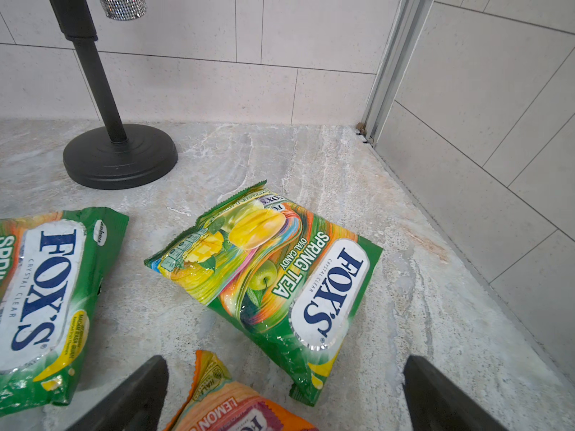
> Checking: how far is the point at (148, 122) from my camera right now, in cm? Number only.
38
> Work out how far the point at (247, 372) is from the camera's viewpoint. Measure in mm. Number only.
157
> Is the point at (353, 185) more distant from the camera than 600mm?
No
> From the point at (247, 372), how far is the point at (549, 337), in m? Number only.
0.27
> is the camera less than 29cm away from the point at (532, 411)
Yes
